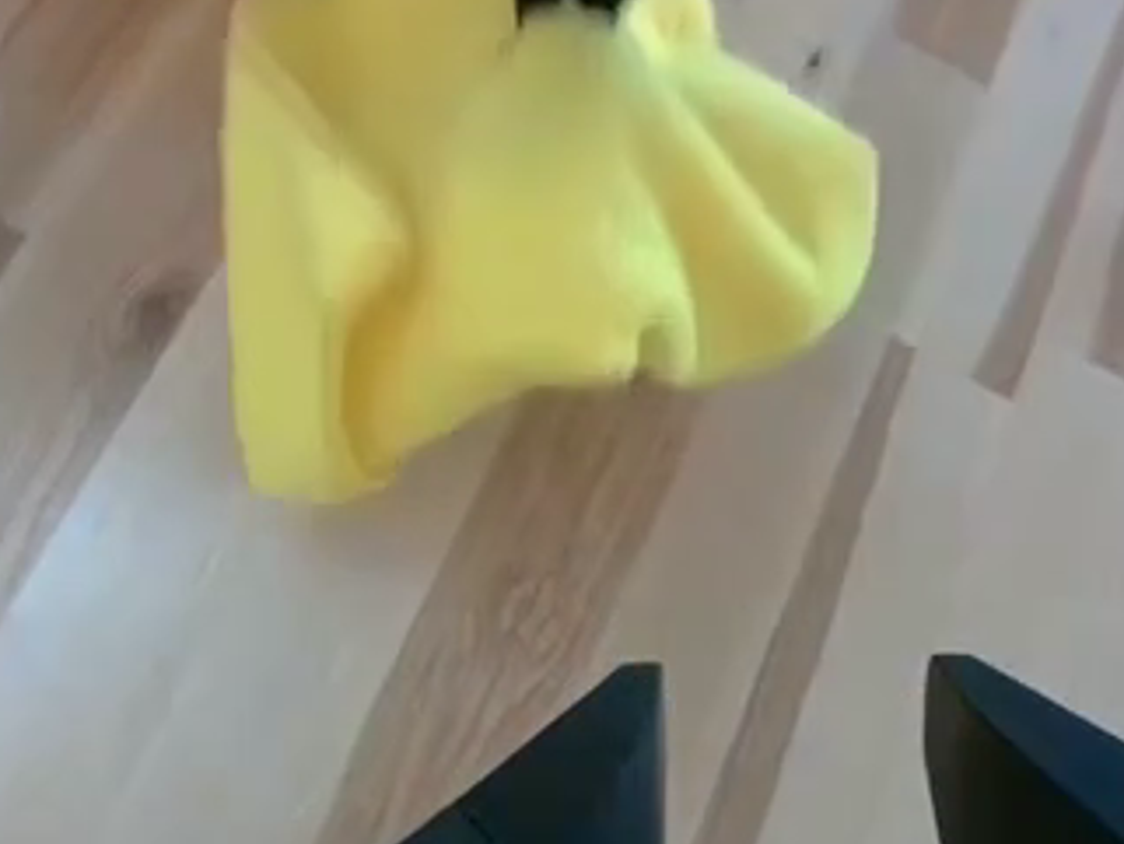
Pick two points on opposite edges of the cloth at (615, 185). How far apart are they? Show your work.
True span ≈ 13.3 cm
Edge pixels: (225, 185), (873, 185)
Span in pixels = 873 − 225 = 648 px
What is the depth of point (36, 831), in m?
0.261
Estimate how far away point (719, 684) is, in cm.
30.9
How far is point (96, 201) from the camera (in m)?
0.294
